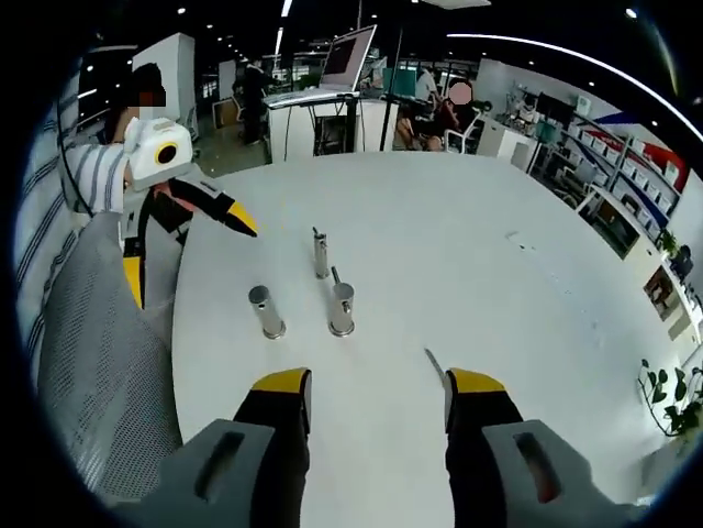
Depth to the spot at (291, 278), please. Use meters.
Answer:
Maybe 0.283m.
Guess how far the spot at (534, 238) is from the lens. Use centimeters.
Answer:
That's 41.8cm.
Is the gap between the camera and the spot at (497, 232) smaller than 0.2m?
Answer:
Nope
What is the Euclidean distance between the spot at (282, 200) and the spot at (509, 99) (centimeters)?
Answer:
Best guess: 587.5cm.
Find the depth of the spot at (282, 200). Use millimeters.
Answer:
Estimated at 409mm.
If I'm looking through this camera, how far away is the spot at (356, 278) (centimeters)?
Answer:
Looks like 29.3cm.
